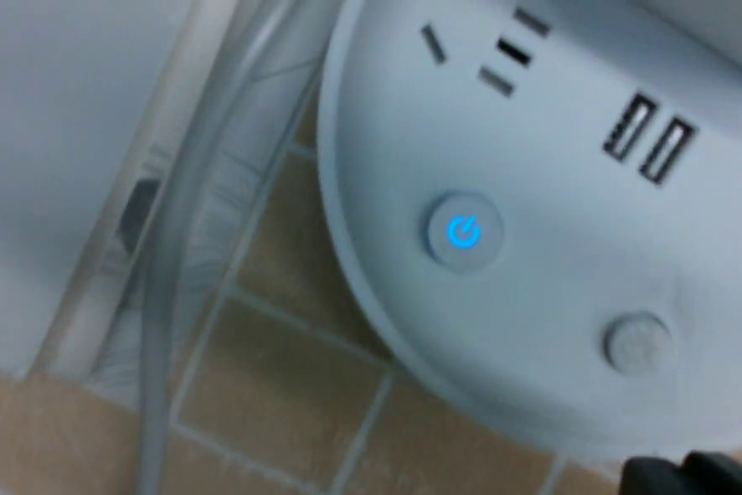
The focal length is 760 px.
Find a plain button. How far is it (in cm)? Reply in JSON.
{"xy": [636, 341], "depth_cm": 15.3}
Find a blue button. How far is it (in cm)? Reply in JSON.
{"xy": [462, 232], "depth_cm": 15.2}
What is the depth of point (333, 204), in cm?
15.8
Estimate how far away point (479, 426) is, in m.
0.19
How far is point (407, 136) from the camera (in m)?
0.15
